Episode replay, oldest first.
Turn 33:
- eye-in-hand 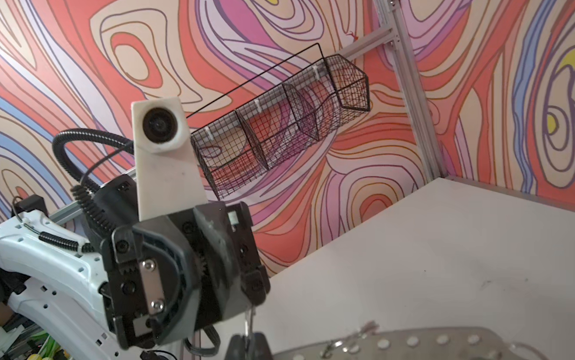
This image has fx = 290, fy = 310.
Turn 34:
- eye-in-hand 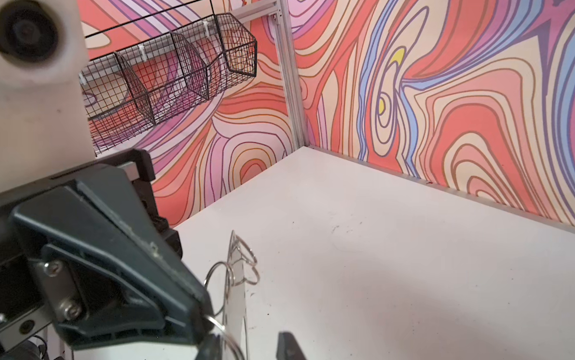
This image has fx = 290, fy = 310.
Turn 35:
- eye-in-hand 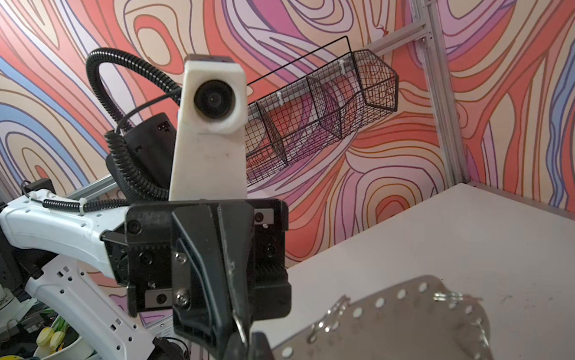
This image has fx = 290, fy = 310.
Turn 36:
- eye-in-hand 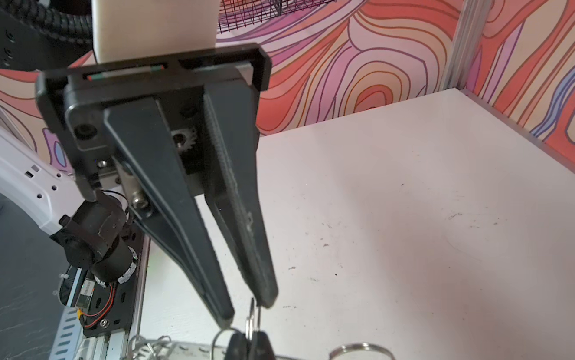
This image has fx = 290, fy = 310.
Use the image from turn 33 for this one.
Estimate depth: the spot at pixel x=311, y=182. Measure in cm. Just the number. 78.5
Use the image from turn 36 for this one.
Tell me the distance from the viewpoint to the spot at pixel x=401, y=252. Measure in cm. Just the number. 45.6
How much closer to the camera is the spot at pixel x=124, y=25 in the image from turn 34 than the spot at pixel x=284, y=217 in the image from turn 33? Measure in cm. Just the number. 22.9
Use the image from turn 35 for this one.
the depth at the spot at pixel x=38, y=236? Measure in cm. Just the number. 29.9
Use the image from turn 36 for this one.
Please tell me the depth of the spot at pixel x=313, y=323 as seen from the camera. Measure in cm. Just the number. 38.8
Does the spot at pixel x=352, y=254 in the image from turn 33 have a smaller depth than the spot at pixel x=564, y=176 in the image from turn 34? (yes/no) no
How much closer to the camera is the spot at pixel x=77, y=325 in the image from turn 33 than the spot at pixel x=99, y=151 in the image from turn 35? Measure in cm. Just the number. 25.3
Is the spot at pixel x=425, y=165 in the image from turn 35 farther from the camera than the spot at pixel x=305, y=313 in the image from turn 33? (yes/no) yes
